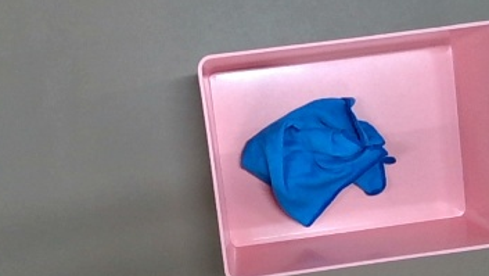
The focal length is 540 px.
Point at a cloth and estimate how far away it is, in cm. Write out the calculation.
Location: (317, 150)
Edge pixels: (270, 186), (376, 130)
Size in the image = √((376 - 270)² + (186 - 130)²) = 120 px
Physical size ≈ 14.5 cm
Distance = focal length · physical size / size in the image = 540 · 14.5 / 120 = 65.2 cm
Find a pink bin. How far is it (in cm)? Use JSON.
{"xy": [428, 86], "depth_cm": 65.9}
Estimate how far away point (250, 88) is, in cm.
65.4
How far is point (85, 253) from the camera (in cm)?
66.9
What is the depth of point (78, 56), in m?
0.644
